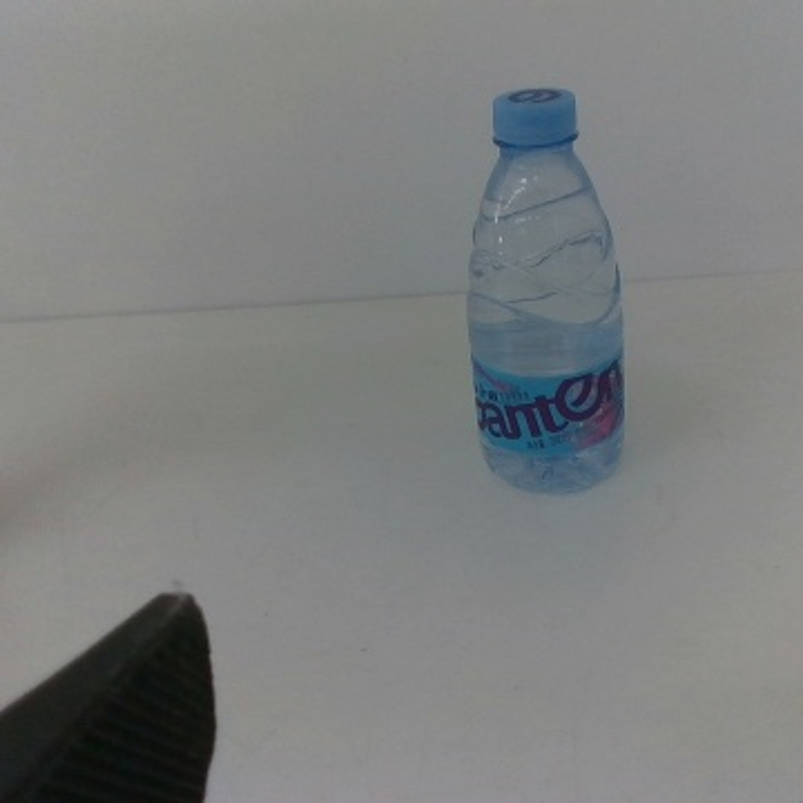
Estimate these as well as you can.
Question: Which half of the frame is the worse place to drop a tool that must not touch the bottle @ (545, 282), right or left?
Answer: right

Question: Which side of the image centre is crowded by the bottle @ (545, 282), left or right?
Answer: right

